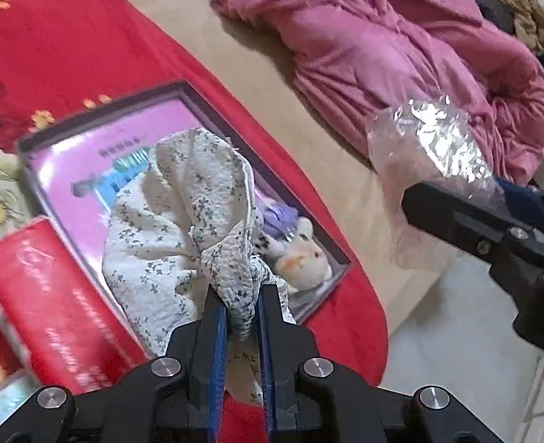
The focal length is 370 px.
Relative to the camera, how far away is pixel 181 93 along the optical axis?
1.448ft

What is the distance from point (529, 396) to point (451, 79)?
1.36 metres

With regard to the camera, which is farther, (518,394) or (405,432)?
(518,394)

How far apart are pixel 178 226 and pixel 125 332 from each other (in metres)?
0.14

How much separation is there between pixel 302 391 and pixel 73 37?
21.53 inches

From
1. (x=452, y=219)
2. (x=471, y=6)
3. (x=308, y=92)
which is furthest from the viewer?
(x=471, y=6)

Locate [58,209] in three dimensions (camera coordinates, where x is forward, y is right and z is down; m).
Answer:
(0.318, -0.206, -0.009)

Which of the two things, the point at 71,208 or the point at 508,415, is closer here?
the point at 71,208

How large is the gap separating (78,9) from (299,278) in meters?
0.52

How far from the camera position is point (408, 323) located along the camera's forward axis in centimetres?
106.1

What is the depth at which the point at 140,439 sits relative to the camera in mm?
58

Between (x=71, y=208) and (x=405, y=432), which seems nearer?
(x=405, y=432)

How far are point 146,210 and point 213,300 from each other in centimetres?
4.8

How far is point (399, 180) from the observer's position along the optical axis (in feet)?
0.49

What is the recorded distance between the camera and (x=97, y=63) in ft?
1.41

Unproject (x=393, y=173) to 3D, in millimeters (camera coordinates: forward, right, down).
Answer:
(151, 52, -20)

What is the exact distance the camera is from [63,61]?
1.331 ft

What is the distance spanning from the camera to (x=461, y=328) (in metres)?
1.15

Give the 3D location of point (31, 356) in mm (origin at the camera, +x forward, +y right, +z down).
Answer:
(186, -148, 87)

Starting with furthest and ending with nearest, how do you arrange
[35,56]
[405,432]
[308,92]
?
[308,92]
[35,56]
[405,432]

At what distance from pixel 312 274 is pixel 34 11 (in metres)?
0.55

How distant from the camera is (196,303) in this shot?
0.12m

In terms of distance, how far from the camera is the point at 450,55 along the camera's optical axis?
586 millimetres
